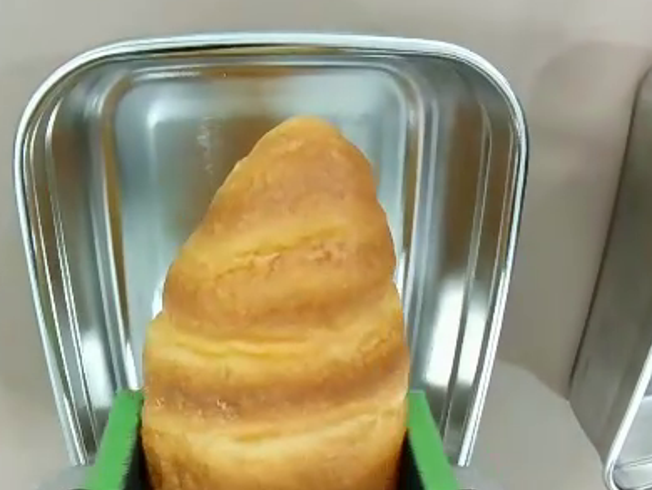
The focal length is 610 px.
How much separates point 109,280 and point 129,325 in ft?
0.07

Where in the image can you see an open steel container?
(69, 255)

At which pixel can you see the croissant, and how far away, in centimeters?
[280,340], 11.0 centimeters

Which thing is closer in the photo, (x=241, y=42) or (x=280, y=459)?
(x=280, y=459)

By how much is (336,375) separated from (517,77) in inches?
5.46

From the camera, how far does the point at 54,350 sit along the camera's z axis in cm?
14.8

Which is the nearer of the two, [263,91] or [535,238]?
[263,91]

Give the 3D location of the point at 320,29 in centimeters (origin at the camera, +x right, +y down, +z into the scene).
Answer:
(-0.1, -6.8, 18.3)

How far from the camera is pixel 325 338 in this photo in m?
0.11

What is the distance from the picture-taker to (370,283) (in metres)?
0.12

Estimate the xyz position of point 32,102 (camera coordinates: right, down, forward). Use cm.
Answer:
(-6.6, -3.2, 12.3)

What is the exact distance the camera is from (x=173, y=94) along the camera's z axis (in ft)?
0.59

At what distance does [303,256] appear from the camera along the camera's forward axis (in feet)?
0.36

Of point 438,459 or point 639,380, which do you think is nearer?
point 438,459

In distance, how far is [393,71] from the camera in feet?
0.63

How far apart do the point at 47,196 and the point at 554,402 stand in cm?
23.4

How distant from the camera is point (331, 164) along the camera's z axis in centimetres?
11.7

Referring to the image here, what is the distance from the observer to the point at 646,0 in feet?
0.64

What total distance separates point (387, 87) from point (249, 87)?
4.4 cm
